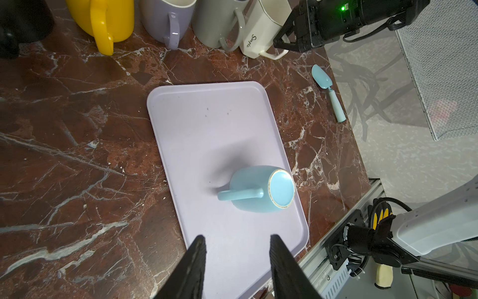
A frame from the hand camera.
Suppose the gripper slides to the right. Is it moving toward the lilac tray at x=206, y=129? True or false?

False

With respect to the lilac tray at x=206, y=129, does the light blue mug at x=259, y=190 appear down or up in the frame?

down

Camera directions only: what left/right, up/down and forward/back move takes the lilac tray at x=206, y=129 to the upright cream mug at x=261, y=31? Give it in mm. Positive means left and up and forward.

-108, +186, +6

